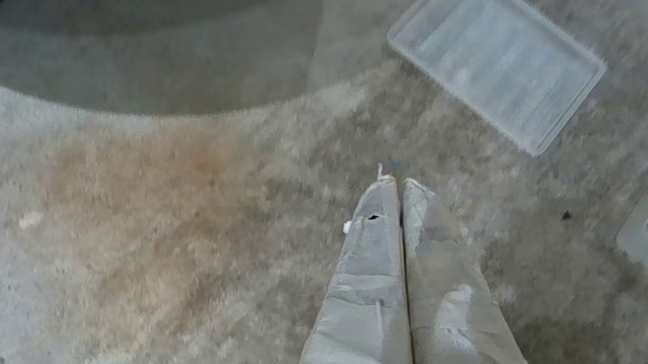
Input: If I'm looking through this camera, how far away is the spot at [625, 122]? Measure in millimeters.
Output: That's 708 mm.
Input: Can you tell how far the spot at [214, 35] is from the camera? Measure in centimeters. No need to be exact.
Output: About 73 cm.
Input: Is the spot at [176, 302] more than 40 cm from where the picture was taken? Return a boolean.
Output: True
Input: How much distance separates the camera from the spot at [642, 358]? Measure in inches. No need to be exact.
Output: 24 in, roughly.
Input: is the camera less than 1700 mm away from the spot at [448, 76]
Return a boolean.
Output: True
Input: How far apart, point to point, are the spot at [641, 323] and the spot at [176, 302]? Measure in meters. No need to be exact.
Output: approx 0.59 m
